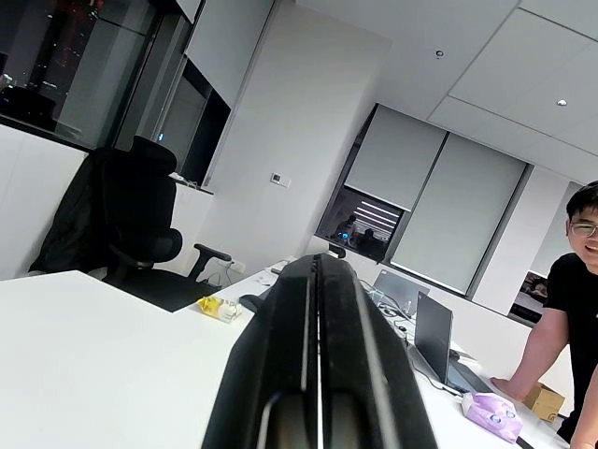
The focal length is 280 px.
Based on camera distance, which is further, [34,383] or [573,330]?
[573,330]

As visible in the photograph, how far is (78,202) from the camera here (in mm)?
1187

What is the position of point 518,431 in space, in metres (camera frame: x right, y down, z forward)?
(0.497, 0.447, 0.670)

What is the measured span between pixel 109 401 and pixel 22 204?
1.097 metres

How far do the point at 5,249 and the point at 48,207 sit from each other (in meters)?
0.207

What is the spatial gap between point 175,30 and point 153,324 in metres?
1.786

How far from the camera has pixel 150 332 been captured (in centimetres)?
51.4

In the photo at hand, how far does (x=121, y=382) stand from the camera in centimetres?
38.0

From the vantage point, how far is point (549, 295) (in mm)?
1037

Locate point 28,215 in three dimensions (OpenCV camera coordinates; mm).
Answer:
(-1055, -106, 1059)

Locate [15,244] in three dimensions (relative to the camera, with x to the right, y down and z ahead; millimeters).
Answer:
(-1098, 2, 1050)

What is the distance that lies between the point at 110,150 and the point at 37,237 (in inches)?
17.92

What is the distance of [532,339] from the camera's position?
3.409 ft

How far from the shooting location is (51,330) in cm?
41.7

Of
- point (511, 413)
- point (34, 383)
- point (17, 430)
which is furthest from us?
point (511, 413)

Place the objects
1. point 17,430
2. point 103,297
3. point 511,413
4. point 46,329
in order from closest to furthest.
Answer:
point 17,430, point 46,329, point 103,297, point 511,413

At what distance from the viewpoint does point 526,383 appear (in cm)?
101.6

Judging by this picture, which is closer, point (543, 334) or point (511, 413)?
point (511, 413)

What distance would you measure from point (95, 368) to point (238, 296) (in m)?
0.482

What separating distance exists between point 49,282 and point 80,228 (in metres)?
0.824

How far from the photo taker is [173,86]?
5.590ft

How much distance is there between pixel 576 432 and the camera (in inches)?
29.29

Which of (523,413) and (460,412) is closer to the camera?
(460,412)
